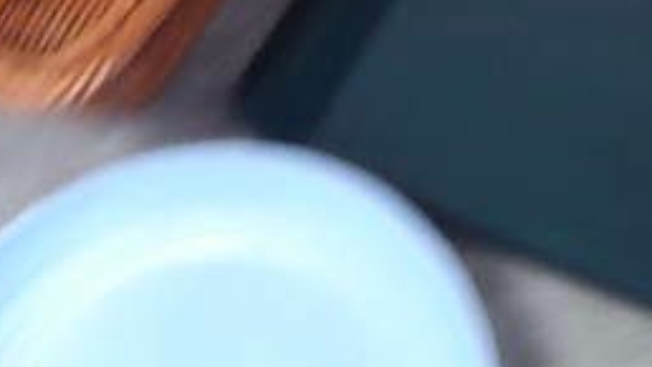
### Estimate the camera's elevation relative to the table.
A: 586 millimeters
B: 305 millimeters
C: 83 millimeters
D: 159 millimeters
B

